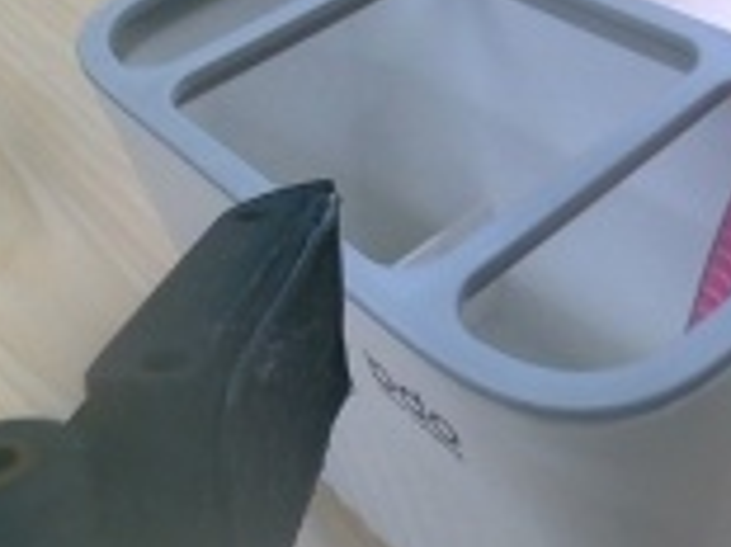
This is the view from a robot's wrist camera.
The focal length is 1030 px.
sensor-to-point at column 624, row 40 distance:
7in
range the point at column 554, row 398 to the point at column 483, row 91:
5in
depth of the point at column 719, row 176:
7in
range the point at column 238, row 167 to the point at column 624, row 40:
3in
direct distance the point at column 49, row 323–the point at column 719, row 176:
9in
